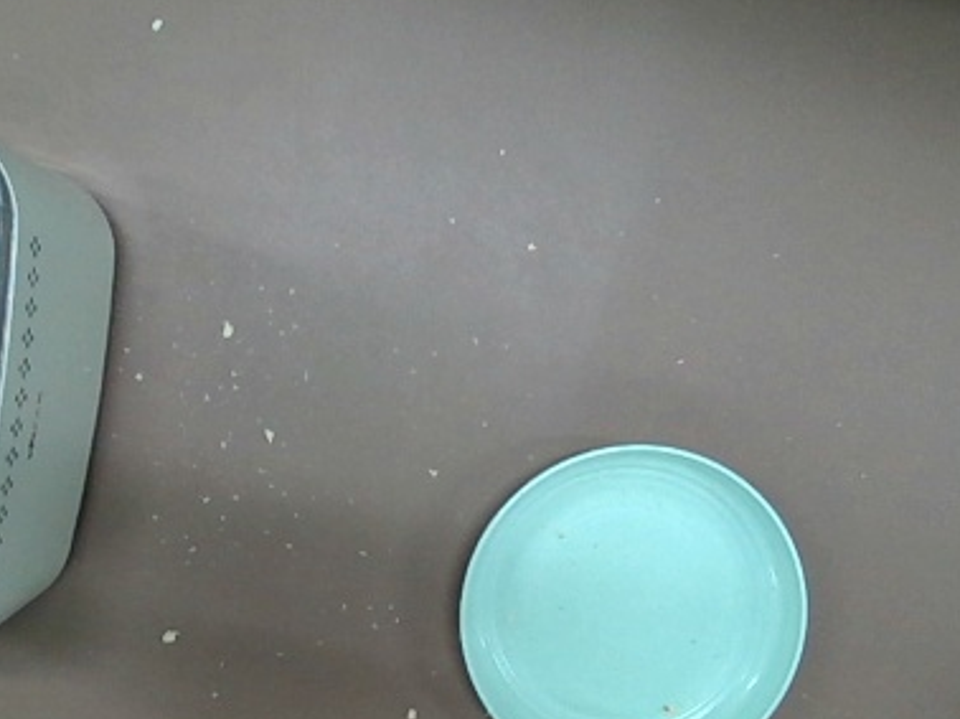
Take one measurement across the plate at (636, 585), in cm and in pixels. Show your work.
Real span ≈ 19.9 cm
Edges: (460, 612), (806, 612)
Span in pixels = 806 − 460 = 346 px
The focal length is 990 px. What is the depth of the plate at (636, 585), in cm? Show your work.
Distance from the camera = focal length × real span ÷ span in pixels = 990 × 19.9 ÷ 346 = 56.9 cm
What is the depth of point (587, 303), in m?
0.57
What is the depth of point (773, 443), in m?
0.57
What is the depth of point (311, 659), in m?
0.59
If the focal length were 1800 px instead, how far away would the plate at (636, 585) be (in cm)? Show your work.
Distance from the camera = focal length × real span ÷ span in pixels = 1800 × 19.9 ÷ 346 = 103.5 cm
